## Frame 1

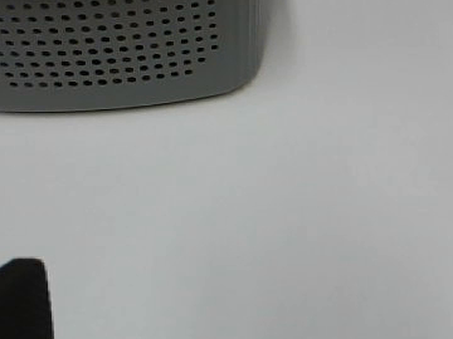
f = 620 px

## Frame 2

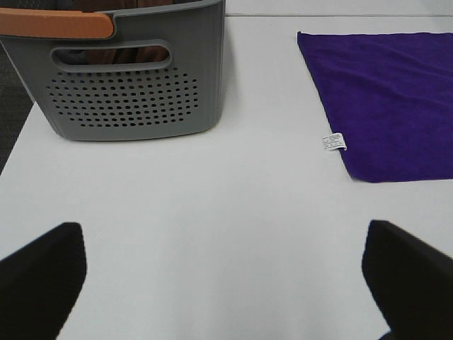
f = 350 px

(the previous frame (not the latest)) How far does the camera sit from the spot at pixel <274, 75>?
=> Estimated at 492 millimetres.
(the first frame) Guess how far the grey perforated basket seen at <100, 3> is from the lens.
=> Estimated at 386 millimetres.
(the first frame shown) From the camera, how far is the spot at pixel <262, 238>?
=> The spot at pixel <262, 238> sits about 405 millimetres away.
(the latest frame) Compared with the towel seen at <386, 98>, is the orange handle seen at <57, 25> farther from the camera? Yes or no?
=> No.
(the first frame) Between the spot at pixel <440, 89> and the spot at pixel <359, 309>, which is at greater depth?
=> I'd go with the spot at pixel <440, 89>.
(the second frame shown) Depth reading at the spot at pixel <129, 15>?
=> 321 millimetres or so.
